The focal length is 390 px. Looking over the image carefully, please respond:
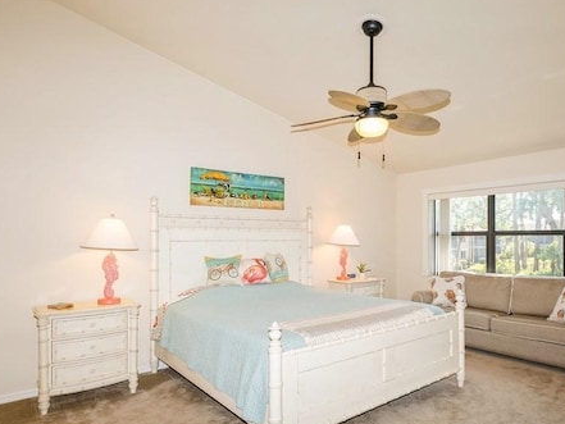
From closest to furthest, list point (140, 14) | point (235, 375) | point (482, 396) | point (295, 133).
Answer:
point (235, 375)
point (482, 396)
point (140, 14)
point (295, 133)

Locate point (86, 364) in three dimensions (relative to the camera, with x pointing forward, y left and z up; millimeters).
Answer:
(3173, 1574, -1240)

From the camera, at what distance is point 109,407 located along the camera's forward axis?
121 inches

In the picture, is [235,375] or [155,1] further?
[155,1]

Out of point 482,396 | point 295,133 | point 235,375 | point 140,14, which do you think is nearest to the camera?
point 235,375

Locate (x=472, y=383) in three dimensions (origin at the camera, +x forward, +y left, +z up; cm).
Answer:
(331, -173, -157)

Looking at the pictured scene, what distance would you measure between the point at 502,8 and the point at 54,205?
386 cm

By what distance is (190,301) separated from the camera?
142 inches

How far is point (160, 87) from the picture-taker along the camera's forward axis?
4.20 meters

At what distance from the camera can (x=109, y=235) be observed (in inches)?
134

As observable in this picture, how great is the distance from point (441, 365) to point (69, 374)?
3.02 metres

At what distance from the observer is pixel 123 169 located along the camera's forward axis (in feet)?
12.9

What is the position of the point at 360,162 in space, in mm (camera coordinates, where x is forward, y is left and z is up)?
(5933, -1220, 760)

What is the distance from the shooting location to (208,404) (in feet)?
10.1

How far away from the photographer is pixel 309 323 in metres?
2.63

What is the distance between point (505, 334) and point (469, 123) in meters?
2.38

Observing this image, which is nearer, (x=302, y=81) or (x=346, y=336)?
(x=346, y=336)

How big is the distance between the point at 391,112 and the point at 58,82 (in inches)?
115

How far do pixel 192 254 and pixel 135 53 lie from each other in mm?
2108

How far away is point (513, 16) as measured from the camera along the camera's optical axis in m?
2.63

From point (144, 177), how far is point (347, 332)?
8.68 ft

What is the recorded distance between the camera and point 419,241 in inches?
238

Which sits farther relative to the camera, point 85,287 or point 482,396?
point 85,287
